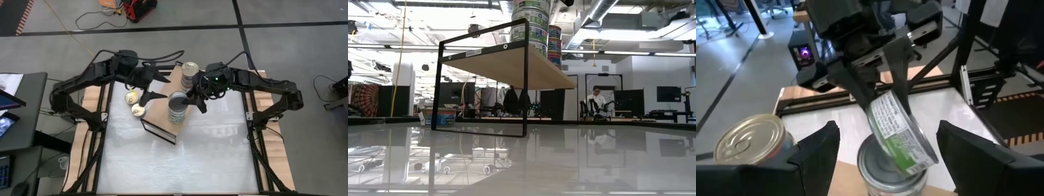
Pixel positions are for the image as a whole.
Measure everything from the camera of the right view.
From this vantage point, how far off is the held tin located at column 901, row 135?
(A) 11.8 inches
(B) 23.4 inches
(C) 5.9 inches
C
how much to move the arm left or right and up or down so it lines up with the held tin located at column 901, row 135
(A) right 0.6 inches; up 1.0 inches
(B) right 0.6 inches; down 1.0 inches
B
